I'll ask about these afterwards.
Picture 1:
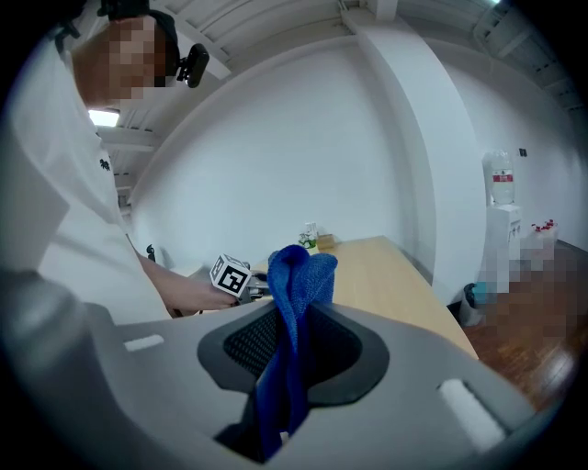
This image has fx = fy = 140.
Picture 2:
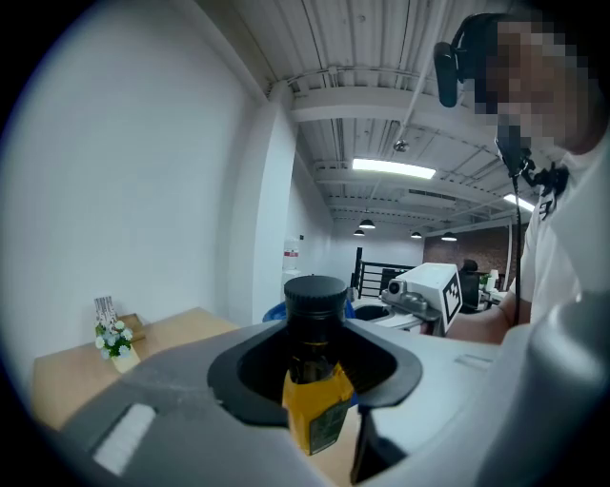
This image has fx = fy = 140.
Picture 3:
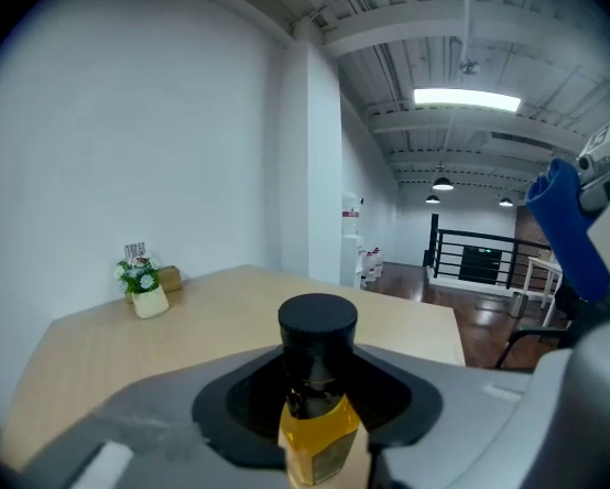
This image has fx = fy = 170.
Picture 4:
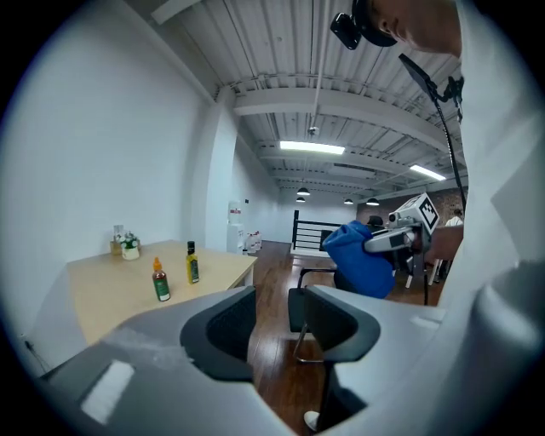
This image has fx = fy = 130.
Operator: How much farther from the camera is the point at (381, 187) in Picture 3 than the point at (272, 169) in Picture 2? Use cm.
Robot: 228.2 centimetres
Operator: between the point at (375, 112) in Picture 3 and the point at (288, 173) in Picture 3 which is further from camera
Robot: The point at (375, 112) in Picture 3
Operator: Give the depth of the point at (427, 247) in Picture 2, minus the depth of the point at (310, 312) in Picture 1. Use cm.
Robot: 454.7 centimetres
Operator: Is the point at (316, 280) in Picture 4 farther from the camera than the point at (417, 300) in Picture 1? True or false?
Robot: True
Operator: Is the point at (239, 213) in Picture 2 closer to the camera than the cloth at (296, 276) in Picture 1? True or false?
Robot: False
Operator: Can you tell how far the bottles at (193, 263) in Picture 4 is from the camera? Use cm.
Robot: 51.7 centimetres
